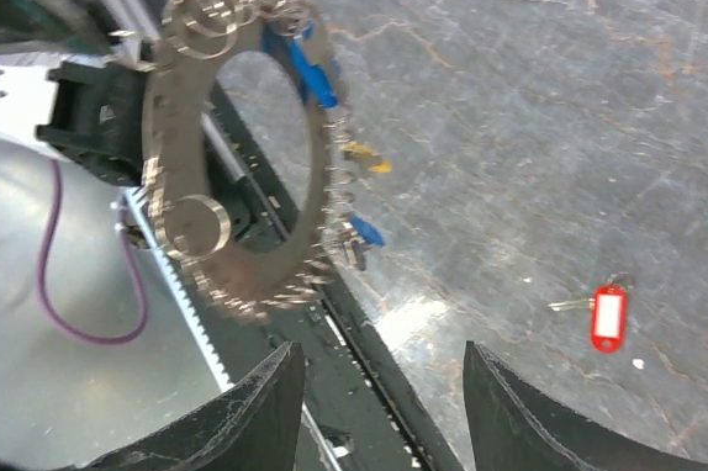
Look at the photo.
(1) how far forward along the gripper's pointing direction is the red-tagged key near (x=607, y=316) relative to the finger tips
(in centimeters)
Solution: 14.6 cm.
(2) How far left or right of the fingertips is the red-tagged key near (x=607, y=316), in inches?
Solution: About 6.3 in to the right, I think.
